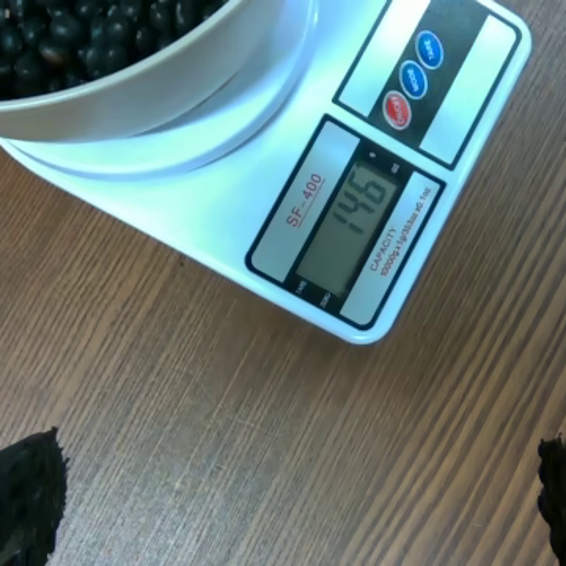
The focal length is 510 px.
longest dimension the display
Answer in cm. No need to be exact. 5 centimeters
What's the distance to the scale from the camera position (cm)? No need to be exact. 20 centimeters
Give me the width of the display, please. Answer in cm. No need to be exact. 2 centimeters
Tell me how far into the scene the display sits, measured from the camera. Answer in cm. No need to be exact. 20 centimeters
